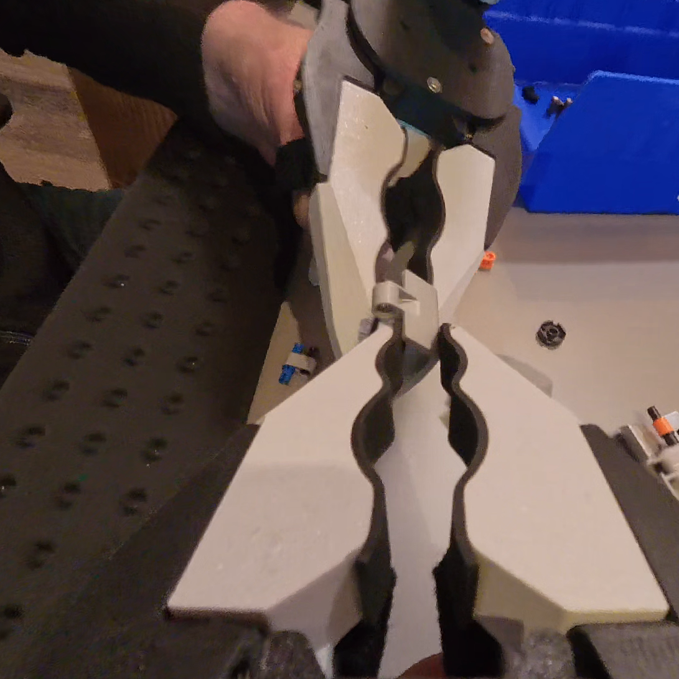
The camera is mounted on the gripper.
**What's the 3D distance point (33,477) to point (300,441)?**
16.2 centimeters

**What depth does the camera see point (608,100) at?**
27.4 centimeters

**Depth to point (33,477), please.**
20.8 centimeters

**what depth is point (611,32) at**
43.5 centimeters

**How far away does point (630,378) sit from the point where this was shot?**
26.6 centimeters

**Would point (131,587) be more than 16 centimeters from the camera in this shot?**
nope

